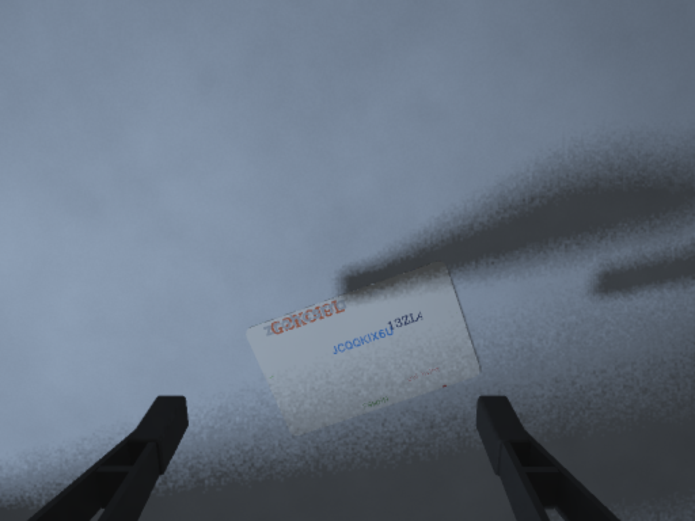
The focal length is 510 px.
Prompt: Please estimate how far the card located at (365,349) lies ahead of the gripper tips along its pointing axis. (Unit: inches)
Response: Roughly 2.6 in

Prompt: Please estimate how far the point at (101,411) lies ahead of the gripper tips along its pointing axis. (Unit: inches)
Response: Roughly 2.6 in

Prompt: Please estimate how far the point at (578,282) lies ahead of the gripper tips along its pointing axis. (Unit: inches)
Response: Roughly 2.8 in

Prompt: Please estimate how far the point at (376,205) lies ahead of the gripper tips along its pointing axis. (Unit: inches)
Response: Roughly 2.7 in

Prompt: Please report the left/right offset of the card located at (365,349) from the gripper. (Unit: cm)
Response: Right by 1.2 cm

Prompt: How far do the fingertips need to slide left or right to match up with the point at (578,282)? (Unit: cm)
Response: Right by 9.8 cm

